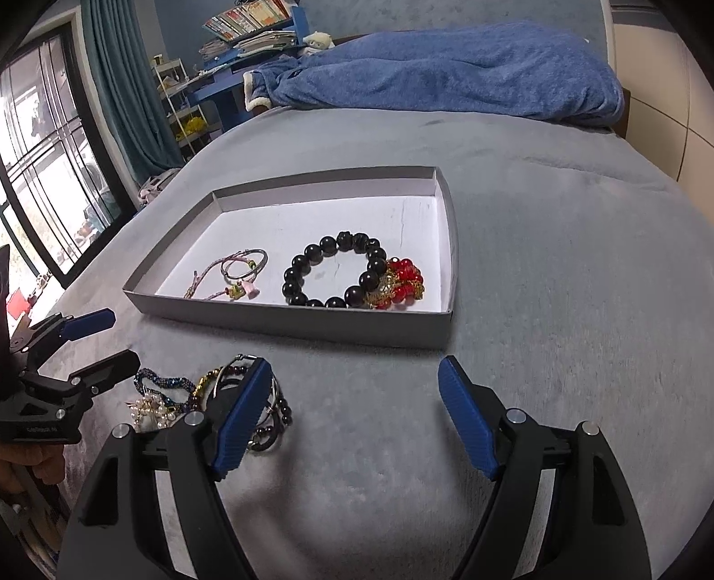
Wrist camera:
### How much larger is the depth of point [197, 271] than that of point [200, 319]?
66 mm

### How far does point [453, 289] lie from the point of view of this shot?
150 mm

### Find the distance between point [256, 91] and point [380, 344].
1107 mm

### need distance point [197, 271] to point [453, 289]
248 mm

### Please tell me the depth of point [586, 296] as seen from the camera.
162 mm

